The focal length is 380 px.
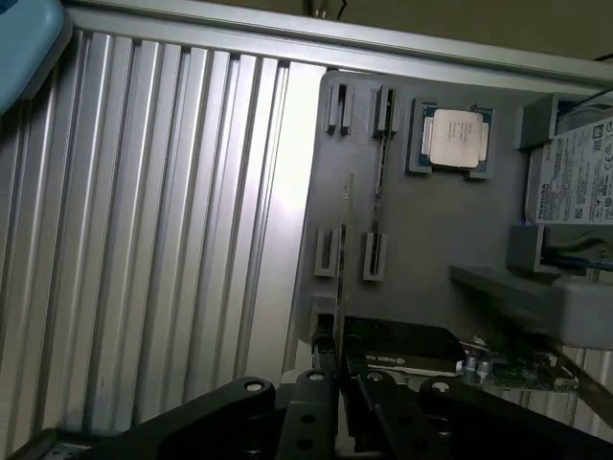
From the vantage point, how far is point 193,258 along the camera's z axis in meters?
0.302

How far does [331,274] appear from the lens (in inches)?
10.86

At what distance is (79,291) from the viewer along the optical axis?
302mm

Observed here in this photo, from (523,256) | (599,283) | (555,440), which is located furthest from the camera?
(523,256)

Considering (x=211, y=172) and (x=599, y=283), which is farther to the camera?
(x=211, y=172)

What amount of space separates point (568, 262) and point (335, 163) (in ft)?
0.565

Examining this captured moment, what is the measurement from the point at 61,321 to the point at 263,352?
6.52 inches

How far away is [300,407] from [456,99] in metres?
0.278

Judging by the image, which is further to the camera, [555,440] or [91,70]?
[91,70]

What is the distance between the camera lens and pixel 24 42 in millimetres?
258

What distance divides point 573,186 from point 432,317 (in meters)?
0.133

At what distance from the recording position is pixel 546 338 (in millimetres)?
260

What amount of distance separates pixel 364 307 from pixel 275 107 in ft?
0.571

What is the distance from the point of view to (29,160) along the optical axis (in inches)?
11.81

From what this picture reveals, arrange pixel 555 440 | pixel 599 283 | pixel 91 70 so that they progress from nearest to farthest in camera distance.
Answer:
pixel 555 440 < pixel 599 283 < pixel 91 70

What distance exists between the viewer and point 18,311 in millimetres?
302

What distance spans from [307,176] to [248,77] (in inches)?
3.65

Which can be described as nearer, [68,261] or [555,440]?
[555,440]

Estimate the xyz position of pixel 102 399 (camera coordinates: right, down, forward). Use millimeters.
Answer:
(-165, 135, 304)

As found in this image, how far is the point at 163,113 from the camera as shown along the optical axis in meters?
0.299

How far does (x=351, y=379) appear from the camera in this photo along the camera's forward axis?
11.5cm

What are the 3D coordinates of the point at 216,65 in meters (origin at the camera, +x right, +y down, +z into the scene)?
(-0.071, -0.135, 0.299)

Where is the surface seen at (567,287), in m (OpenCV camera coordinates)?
(0.116, 0.024, 0.165)
